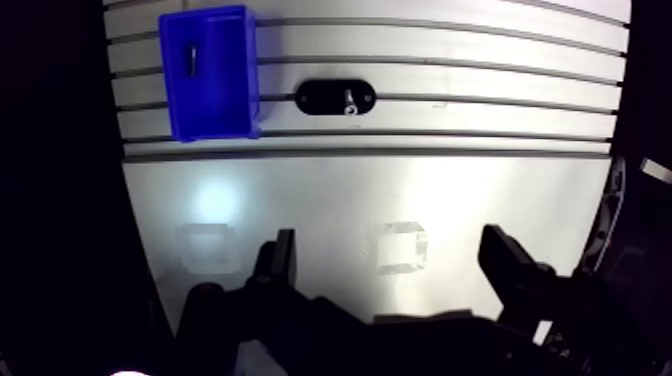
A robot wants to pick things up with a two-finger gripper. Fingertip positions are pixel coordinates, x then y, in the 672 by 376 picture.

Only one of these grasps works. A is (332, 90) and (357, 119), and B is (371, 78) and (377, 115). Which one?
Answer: A

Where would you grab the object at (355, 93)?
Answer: [[342, 83], [346, 121]]

